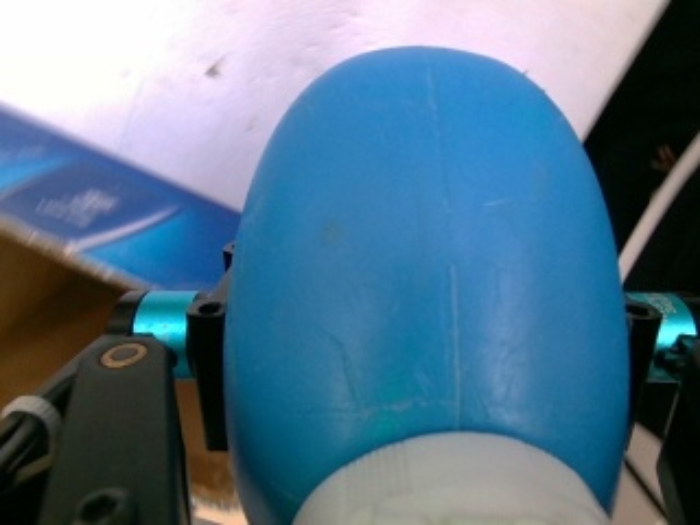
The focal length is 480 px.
**Question:** What's the distance to the bottle seen at [425, 285] from the camera position?
Options: 3.7 centimeters | 6.4 centimeters
**Answer:** 6.4 centimeters

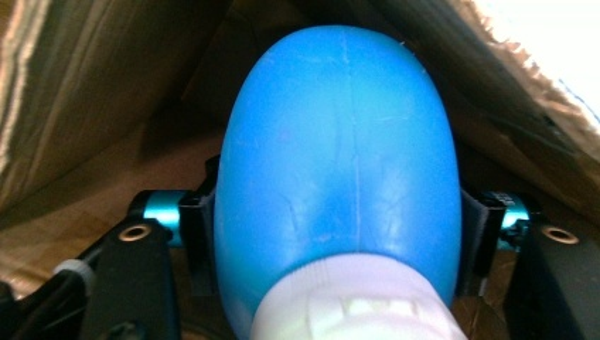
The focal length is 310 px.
**Question:** What's the distance to the blue bottle seen at [336, 162] from the camera position?
Options: 6.0 centimeters | 1.4 centimeters | 2.9 centimeters | 12.3 centimeters
**Answer:** 6.0 centimeters

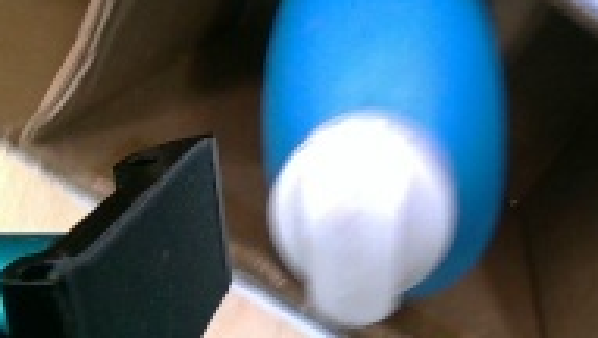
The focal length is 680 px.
**Question:** What's the distance to the white cap seen at [386, 142] from the camera position?
Options: 11.5 centimeters | 18.2 centimeters
**Answer:** 11.5 centimeters

